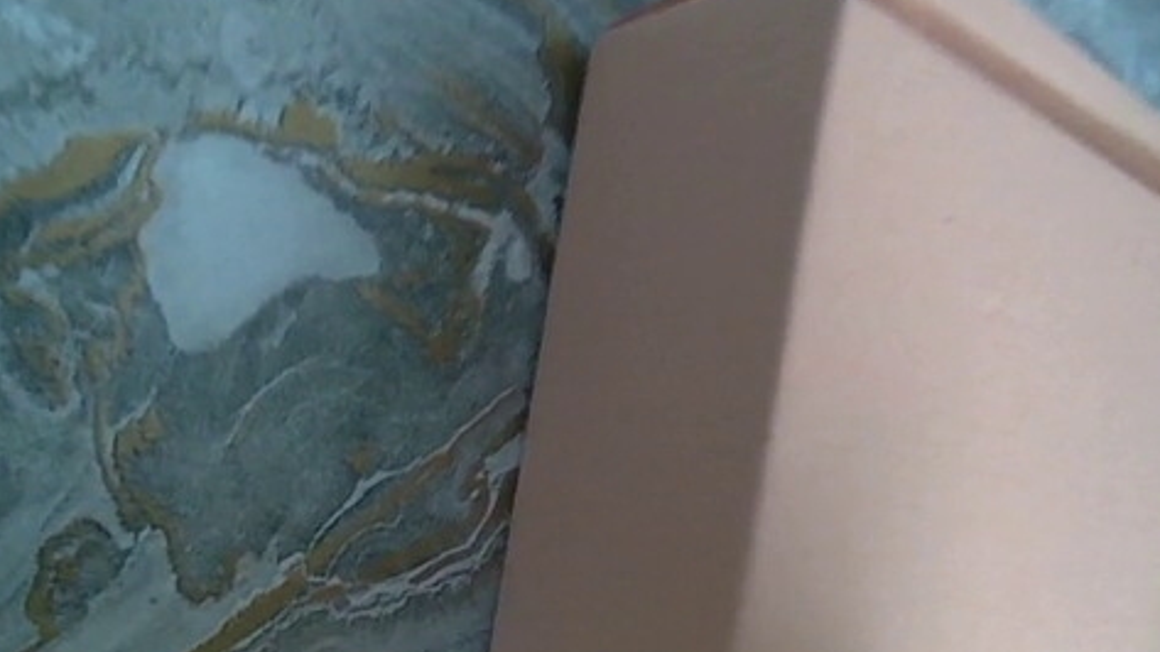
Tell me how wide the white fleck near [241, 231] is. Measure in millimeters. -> 17
